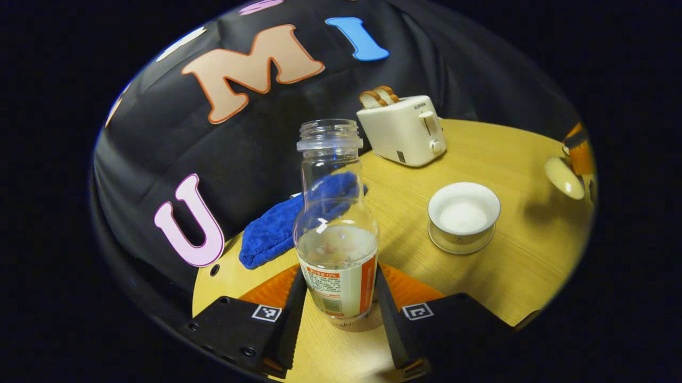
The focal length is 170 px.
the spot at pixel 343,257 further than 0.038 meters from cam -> Yes
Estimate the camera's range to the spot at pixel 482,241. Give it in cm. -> About 13.6 centimeters.
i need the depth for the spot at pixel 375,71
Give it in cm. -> 39.8 centimeters from the camera.
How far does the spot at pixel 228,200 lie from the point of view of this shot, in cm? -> Estimated at 42.1 centimeters.
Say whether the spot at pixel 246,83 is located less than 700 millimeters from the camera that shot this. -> Yes
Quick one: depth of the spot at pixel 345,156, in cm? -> 8.8 centimeters, roughly.
